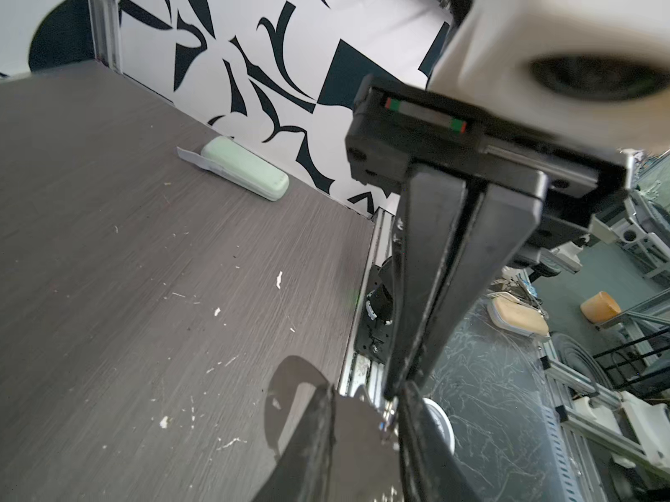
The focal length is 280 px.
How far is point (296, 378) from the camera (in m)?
0.412
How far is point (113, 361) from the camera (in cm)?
32.6
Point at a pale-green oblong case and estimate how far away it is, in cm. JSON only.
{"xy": [243, 174], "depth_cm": 57.1}
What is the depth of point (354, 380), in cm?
45.2
